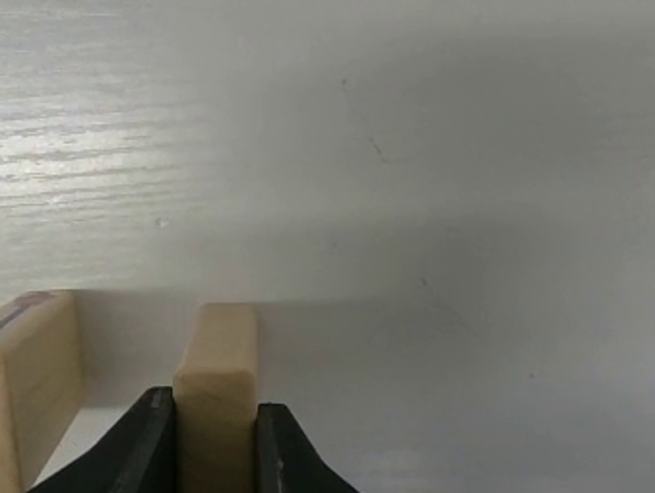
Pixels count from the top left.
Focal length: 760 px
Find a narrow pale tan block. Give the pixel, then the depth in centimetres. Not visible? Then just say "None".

(218, 363), 13 centimetres

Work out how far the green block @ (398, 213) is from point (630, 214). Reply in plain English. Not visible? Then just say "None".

None

